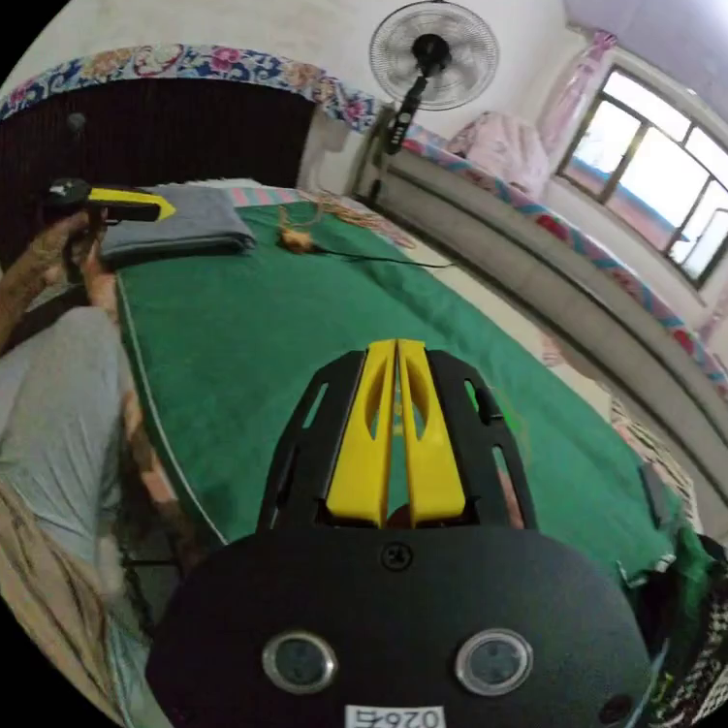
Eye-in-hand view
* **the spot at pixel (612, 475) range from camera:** 46.6 cm
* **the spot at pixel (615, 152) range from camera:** 153.9 cm
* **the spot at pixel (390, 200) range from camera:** 146.5 cm
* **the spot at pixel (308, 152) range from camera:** 110.1 cm
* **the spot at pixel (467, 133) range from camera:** 167.6 cm
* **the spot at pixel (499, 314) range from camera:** 83.9 cm
